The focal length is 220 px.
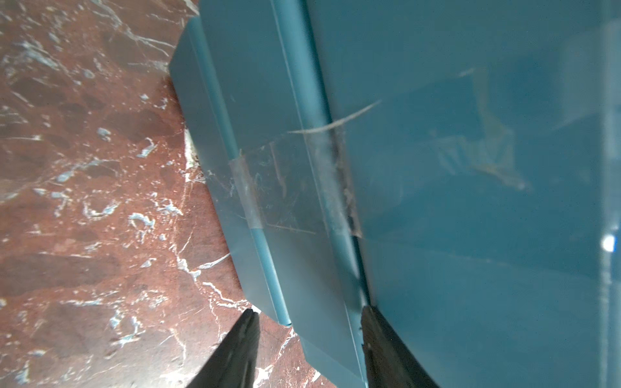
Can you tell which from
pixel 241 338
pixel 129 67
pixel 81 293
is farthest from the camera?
pixel 129 67

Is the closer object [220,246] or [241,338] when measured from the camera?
[241,338]

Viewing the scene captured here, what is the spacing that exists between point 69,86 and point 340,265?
20.0 cm

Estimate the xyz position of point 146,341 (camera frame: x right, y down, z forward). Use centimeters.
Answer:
(-12.3, 10.5, 16.3)

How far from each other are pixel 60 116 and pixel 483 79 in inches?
8.56

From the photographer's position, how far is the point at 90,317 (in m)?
0.143

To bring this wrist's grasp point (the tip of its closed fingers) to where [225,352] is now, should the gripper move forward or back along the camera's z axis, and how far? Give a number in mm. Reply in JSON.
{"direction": "back", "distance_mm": 27}

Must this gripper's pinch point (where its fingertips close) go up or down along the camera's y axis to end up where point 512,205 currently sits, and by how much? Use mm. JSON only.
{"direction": "up", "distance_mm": 48}

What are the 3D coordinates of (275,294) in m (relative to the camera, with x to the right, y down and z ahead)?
(-0.024, 0.067, 0.154)

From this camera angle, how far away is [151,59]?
173 mm

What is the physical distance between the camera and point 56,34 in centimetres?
13.8

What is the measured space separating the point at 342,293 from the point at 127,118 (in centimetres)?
18.8

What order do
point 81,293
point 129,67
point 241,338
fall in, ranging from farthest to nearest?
1. point 129,67
2. point 81,293
3. point 241,338

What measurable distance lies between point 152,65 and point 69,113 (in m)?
0.065

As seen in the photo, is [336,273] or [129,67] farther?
[129,67]

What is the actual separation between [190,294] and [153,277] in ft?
0.108

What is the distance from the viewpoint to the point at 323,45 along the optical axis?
0.069 meters

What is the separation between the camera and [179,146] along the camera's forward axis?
18.4 cm

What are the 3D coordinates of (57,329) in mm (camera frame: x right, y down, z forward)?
(-155, 79, 134)

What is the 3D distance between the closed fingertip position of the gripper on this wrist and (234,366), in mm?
37

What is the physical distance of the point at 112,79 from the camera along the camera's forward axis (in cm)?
15.6

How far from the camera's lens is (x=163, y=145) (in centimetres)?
17.6

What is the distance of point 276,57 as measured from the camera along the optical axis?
0.078 metres

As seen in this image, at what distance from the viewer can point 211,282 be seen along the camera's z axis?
0.646 feet

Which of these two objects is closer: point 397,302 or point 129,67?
point 397,302

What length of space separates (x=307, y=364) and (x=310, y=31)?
1.055ft

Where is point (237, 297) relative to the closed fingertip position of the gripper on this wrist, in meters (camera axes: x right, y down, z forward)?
(-0.071, 0.046, 0.118)
